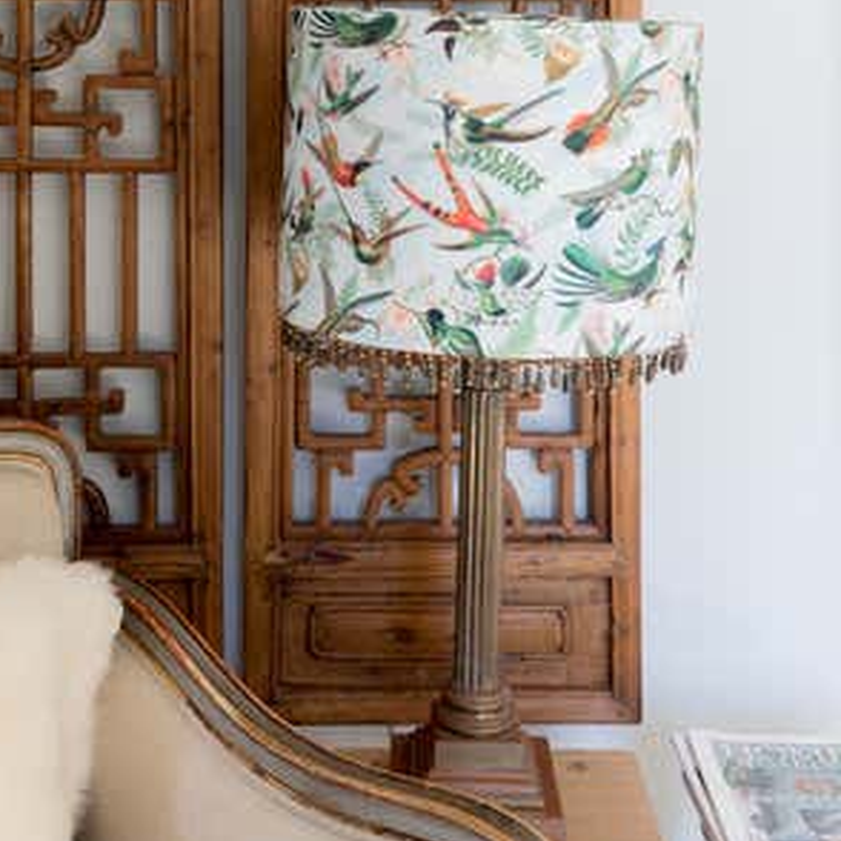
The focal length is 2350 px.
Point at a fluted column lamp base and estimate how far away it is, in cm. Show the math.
Position in the image: (479, 679)
Endpoints: (467, 387), (490, 799)
Size in the image = sqrt((490 - 467)**2 + (799 - 387)**2) = 413 px
Actual size ~ 37.2 cm
Distance = focal length * actual size / size in the image = 2350 * 37.2 / 413 = 211.7 cm
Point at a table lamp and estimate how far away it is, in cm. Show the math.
Position in the image: (487, 267)
Endpoints: (487, 21), (487, 793)
Size in the image = 793 - 21 = 772 px
Actual size ~ 63.9 cm
Distance = focal length * actual size / size in the image = 2350 * 63.9 / 772 = 194.5 cm
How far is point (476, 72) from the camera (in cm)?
191.6
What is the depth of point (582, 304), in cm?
193.9
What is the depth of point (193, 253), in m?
2.422
